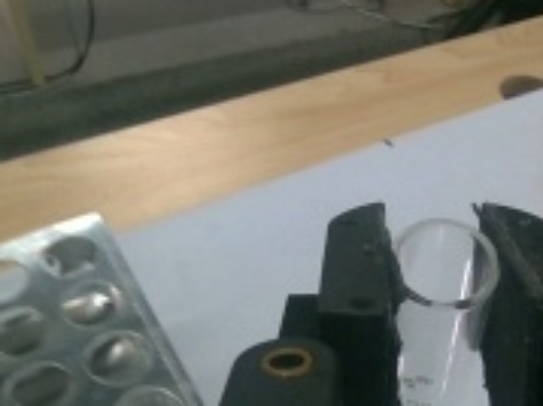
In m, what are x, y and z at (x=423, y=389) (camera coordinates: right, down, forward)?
(0.022, 0.027, 0.093)

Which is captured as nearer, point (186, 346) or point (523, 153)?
point (186, 346)

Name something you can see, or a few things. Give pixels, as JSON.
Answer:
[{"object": "clear glass test tube", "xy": [432, 328]}]

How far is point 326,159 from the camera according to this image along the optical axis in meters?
0.421

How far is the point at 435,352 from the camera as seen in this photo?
8.9cm

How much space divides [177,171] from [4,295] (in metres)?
0.193

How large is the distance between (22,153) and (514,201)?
1251 millimetres

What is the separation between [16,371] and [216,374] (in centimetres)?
9.9

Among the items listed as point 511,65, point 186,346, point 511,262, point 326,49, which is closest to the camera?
point 511,262

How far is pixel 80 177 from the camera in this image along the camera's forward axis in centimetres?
40.6

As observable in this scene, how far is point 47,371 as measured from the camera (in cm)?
20.4

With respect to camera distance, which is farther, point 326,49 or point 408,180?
point 326,49

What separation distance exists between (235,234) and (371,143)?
0.434 ft

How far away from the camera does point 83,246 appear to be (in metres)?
0.240

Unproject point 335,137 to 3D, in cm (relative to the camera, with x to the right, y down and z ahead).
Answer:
(4.3, -4.3, 43.6)

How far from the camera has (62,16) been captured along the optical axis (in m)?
1.778

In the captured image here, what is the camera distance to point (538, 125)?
41.6cm

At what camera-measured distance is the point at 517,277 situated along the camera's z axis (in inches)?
3.18
